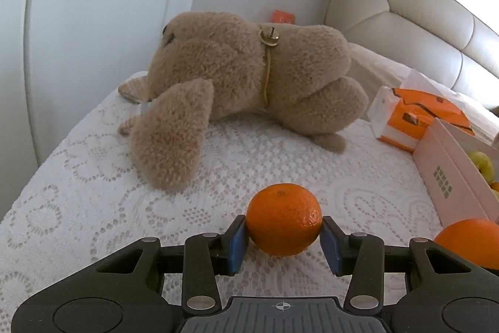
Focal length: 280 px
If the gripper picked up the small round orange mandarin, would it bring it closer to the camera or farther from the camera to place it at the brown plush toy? Farther.
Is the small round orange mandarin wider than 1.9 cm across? Yes.
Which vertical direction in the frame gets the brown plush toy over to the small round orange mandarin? Down.
